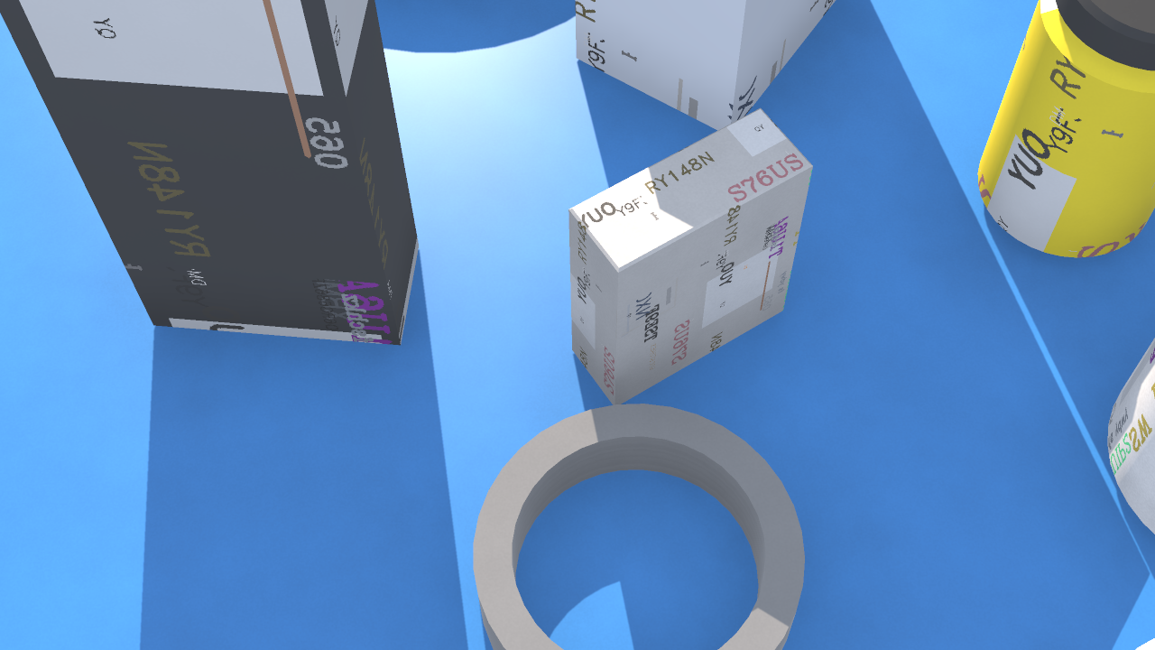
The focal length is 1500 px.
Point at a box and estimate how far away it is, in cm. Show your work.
Location: (685, 255)
Edges: (571, 320), (808, 183)
Size in pixels = √((808 − 571)² + (320 − 183)²) = 274 px
Actual size ≈ 8.9 cm
Depth = focal length × actual size / size in pixels = 1500 × 8.9 / 274 = 48.7 cm
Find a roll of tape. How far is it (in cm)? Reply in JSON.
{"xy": [650, 450], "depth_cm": 47.4}
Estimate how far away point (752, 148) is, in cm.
44.9
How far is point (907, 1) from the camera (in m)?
0.592
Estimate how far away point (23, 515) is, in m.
0.482
